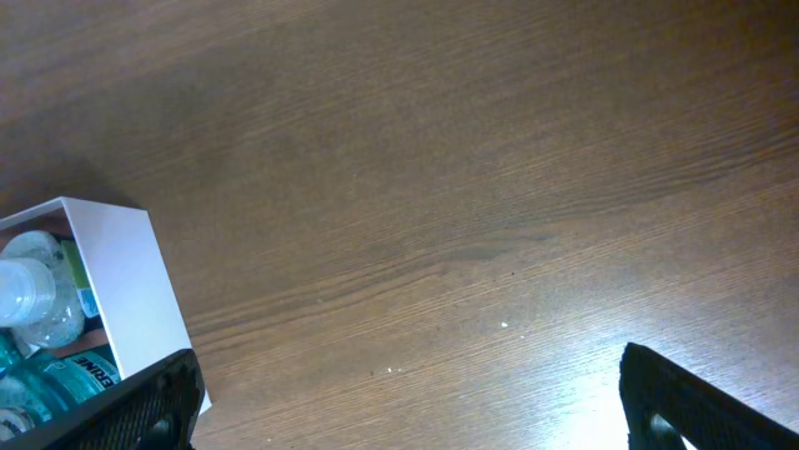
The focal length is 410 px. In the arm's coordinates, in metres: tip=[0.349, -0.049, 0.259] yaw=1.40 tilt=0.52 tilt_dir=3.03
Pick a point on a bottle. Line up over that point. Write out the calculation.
Bottle: at (43, 314)
Where the gripper would land: (406, 291)
Gap right in the picture ≈ -0.233 m
Gap up in the picture ≈ -0.010 m
Picture right, in the arm's axes = (cos(yaw), sin(yaw)) = (cos(1.40), sin(1.40)) = (0.170, 0.985)
Picture up, in the arm's axes = (-sin(yaw), cos(yaw)) = (-0.985, 0.170)
Move = gap right × picture right + gap up × picture up = -0.233 × (0.170, 0.985) + (-0.010) × (-0.985, 0.170) = (-0.030, -0.231) m
New position = tip + move = (0.349, -0.049) + (-0.030, -0.231) = (0.319, -0.280) m
Length of the move = √((-0.030)² + (-0.231)²) = 0.233 m
Already lined up (within 0.02 m)? 0.233 ≥ 0.02, so no
